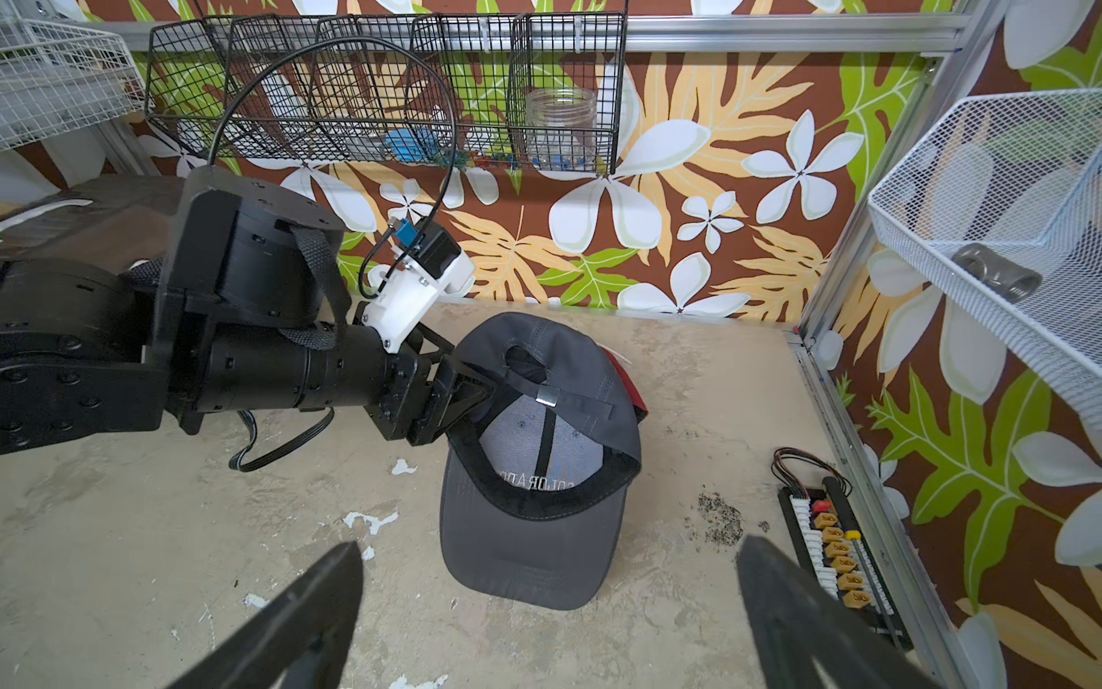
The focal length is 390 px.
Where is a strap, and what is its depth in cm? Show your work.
Pixel: (548, 395)
Edges: (506, 379), (609, 415)
Span in the image = sqrt((609 - 506)**2 + (415 - 379)**2) = 109 px
Real span ~ 11.1 cm
Distance = focal length * real span / span in the image = 390 * 11.1 / 109 = 39.7 cm
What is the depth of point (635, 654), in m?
0.354
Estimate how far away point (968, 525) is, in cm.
38.8
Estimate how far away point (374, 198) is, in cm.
67.5
